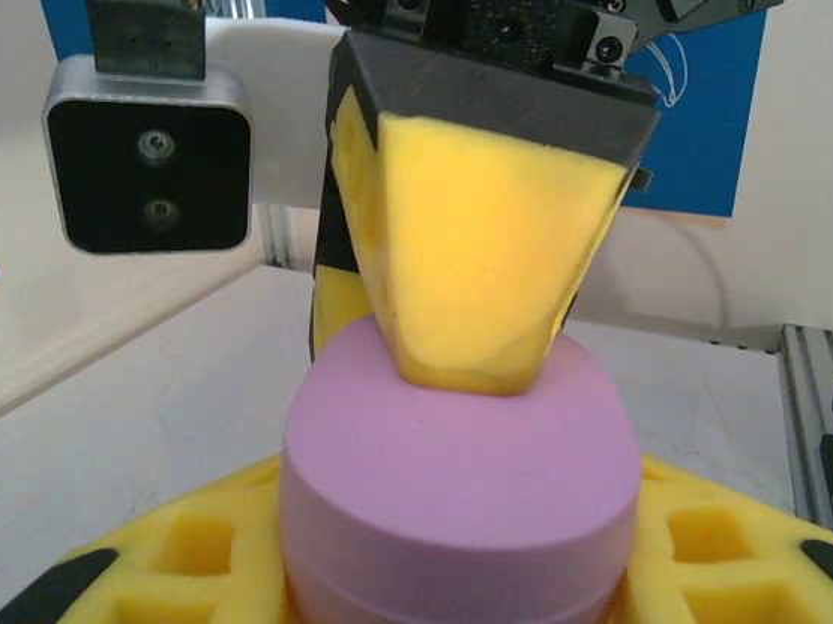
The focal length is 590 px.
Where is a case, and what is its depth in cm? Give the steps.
Position in the image: (463, 459)
Edges: (281, 470), (640, 470)
Size in pixels = 640 - 281 = 359 px
Physical size ≈ 3.7 cm
Distance from the camera = focal length · physical size / size in pixels = 590 · 3.7 / 359 = 6.1 cm
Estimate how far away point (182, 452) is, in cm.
52.3
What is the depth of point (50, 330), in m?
0.633
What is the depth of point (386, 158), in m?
0.073
